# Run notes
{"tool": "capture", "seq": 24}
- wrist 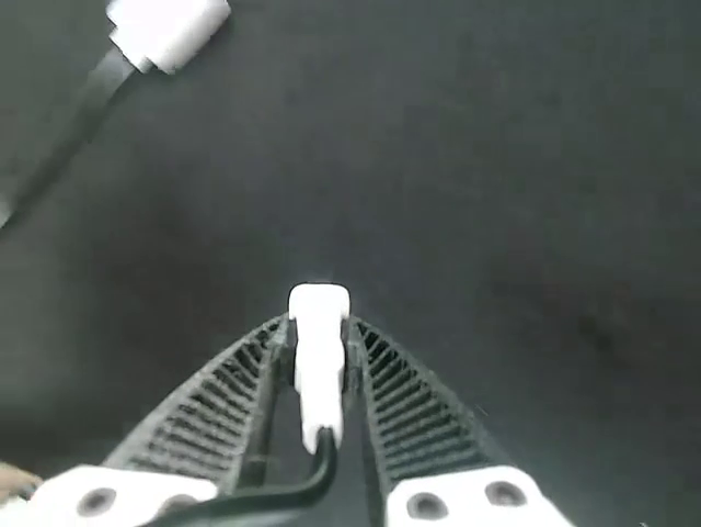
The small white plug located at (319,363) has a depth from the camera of 0.12 m.
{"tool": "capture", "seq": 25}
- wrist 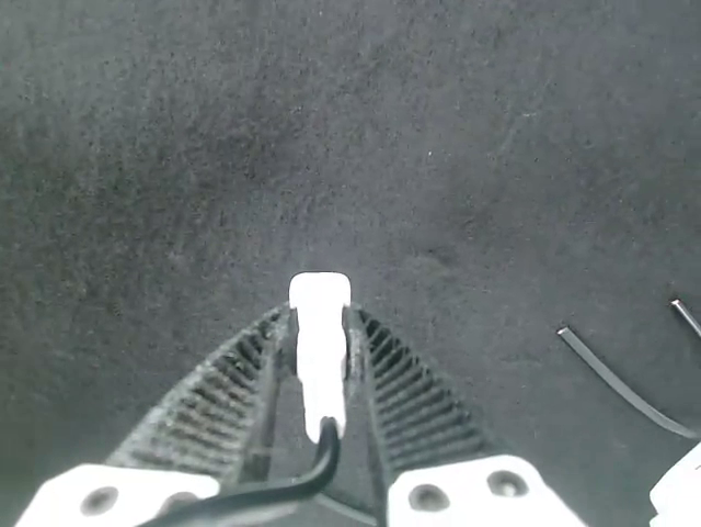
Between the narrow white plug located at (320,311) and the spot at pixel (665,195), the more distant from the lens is the spot at pixel (665,195).
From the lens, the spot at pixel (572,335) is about 0.20 m away.
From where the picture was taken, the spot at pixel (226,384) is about 0.10 m away.
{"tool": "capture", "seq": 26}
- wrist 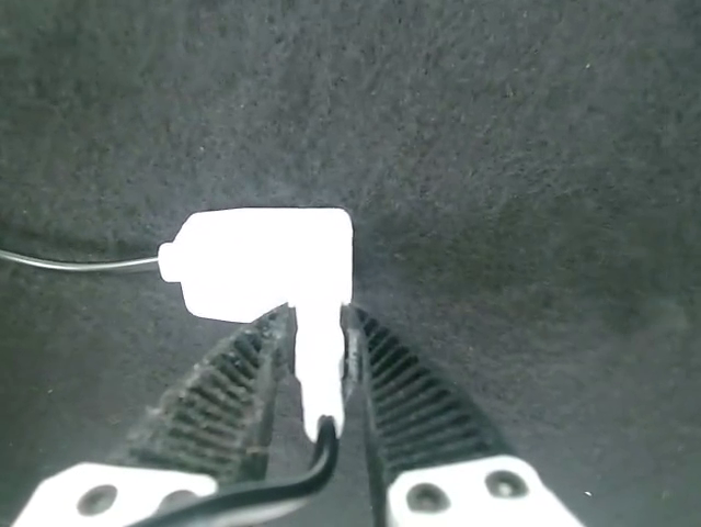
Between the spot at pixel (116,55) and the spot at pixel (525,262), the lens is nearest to the spot at pixel (116,55).
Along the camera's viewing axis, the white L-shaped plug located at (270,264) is 0.14 m out.
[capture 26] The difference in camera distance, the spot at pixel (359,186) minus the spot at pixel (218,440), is 0.06 m.
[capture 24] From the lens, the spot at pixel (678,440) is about 0.21 m away.
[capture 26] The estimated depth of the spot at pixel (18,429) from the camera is 0.20 m.
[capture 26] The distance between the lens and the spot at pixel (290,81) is 0.13 m.
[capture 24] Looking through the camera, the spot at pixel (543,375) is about 0.22 m away.
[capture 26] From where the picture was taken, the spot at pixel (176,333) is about 0.17 m away.
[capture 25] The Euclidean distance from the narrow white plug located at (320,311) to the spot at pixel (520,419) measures 0.13 m.
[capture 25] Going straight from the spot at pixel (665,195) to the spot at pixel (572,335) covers 0.06 m.
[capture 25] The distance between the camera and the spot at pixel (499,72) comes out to 0.18 m.
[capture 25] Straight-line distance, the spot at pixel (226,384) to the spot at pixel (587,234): 0.16 m.
